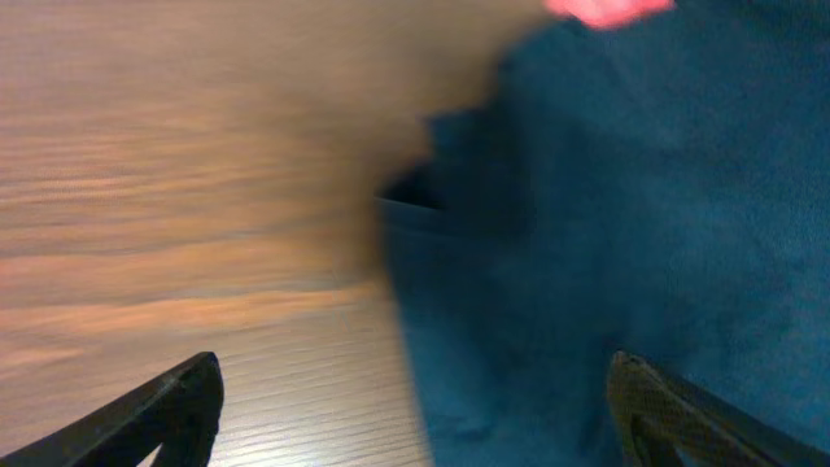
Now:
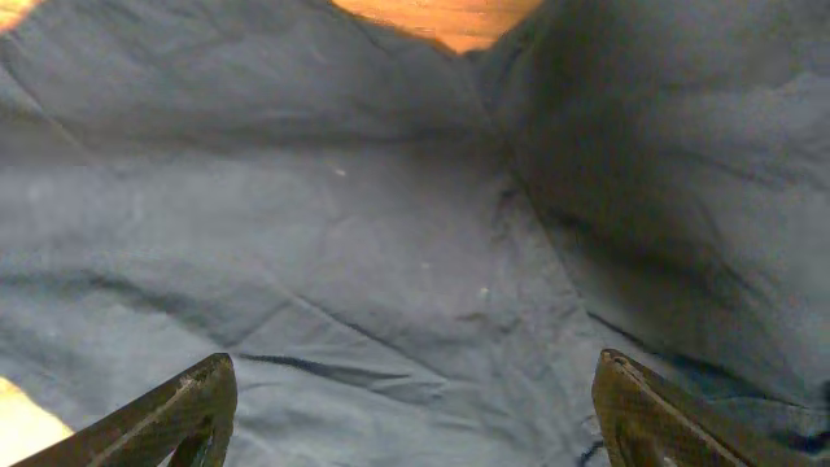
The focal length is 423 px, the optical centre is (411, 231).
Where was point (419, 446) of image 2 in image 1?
out of view
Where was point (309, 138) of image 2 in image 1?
out of view
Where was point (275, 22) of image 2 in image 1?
out of view
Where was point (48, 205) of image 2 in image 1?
out of view
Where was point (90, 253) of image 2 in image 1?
out of view
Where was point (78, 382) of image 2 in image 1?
out of view
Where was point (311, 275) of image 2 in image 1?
out of view
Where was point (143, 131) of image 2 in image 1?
out of view
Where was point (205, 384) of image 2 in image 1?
on the gripper
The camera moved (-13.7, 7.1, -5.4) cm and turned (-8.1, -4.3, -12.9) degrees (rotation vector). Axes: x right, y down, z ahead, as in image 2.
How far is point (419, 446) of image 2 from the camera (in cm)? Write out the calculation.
Same point in image 1: out of view, so can't triangulate
Depth ≈ 25.6 cm
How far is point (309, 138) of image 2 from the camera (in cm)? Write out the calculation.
Same point in image 1: out of view, so can't triangulate
Depth ≈ 26.3 cm
